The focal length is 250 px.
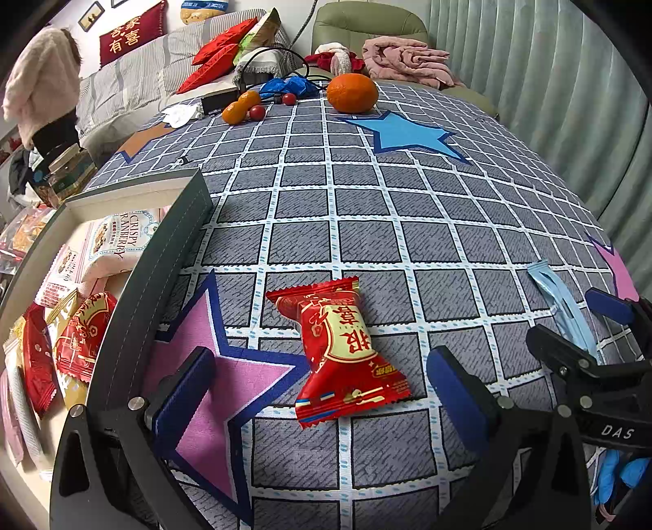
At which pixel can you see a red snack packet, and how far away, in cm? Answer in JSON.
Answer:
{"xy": [346, 354], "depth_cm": 8.4}

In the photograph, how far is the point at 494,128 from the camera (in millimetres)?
331

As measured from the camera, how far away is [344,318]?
94mm

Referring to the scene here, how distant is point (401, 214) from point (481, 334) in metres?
0.096

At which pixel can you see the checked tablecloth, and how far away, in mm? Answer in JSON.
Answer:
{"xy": [366, 195], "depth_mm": 178}

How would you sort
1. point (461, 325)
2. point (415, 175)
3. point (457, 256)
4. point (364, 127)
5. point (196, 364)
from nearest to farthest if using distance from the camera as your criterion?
point (196, 364)
point (461, 325)
point (457, 256)
point (415, 175)
point (364, 127)

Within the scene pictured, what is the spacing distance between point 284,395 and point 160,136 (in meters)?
0.427

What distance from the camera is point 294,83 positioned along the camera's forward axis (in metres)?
0.329

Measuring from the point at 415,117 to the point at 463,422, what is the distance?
1.289 ft

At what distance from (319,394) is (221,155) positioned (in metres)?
0.251

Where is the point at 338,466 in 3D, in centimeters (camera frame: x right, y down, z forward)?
(0.7, 7.6, 8.1)

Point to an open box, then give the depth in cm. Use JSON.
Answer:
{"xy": [122, 191], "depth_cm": 15.9}

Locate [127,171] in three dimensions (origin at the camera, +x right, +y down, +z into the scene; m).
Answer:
(-0.254, -0.140, 0.236)

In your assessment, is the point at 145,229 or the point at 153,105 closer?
the point at 145,229

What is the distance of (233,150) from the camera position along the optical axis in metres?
0.234

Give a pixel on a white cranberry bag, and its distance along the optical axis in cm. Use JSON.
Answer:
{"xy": [118, 241], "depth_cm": 12.1}

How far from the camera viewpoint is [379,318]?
122mm

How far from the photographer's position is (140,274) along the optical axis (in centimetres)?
9.9

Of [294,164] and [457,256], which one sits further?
[294,164]

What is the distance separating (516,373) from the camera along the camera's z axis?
3.87 inches

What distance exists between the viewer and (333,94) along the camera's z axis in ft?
0.890
